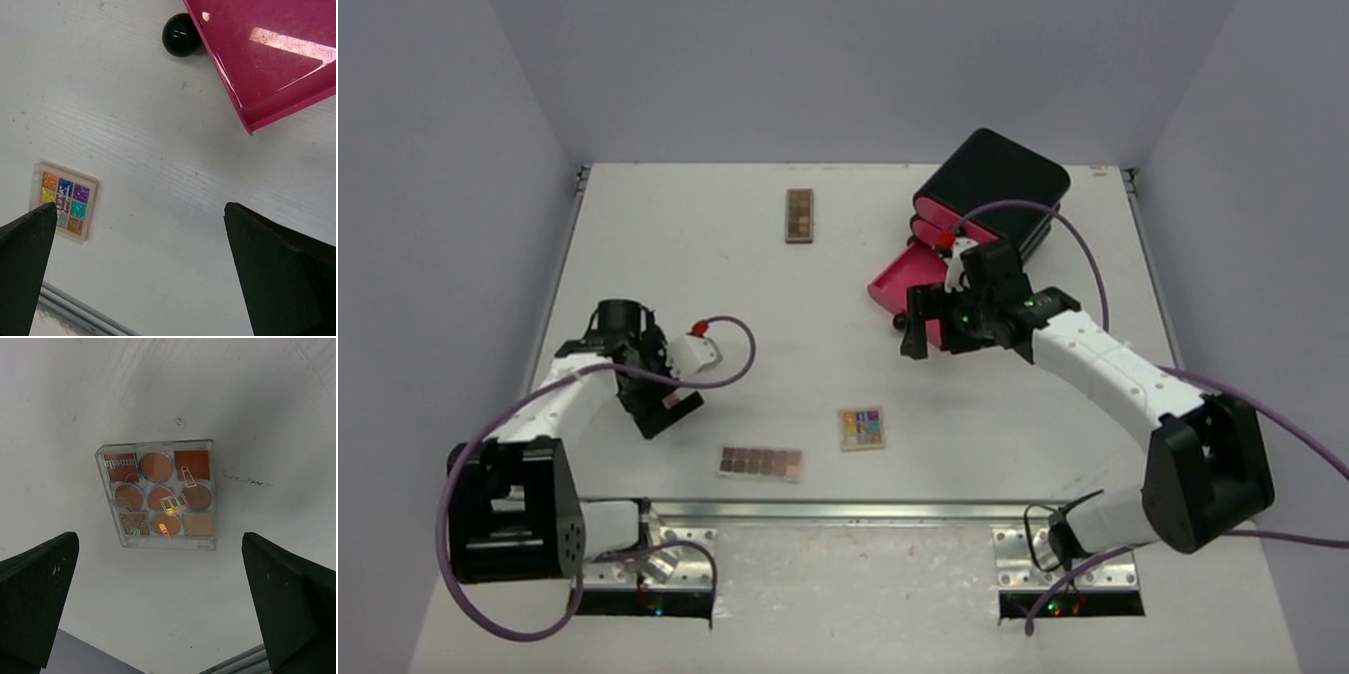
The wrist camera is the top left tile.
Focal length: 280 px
- The round black compact at 181,34 — depth? In centimetres, please. Format: JSON
- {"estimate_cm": 19.8}
- Identify whether the multicoloured palette at 65,205 is left or right of the gripper in the image. Format: JSON
- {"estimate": "left"}
- I need the approach-axis distance from the fingertips to the multicoloured palette at 65,205. In centimetres, please. Format: JSON
- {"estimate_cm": 8.7}
- Which way is the round black compact at 181,34 from the gripper, left or right? Format: JSON
- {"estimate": "right"}
